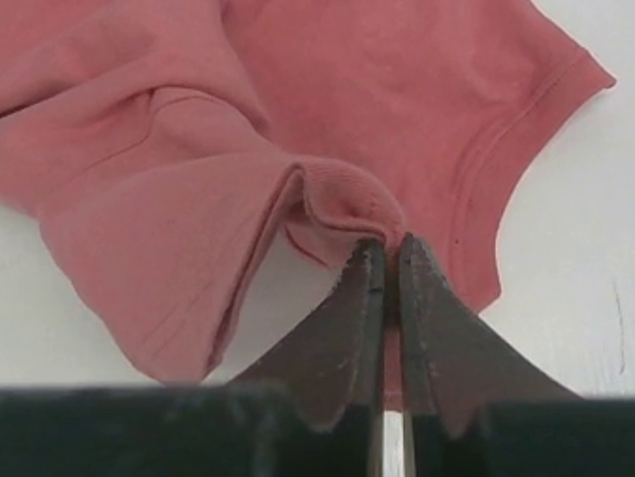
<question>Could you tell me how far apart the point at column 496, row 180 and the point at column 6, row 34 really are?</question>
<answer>About 26.5 cm, straight-line.</answer>
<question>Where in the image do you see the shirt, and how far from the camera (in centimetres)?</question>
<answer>column 304, row 23, 40.6 cm</answer>
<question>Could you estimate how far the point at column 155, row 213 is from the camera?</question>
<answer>It's 22.0 cm away.</answer>
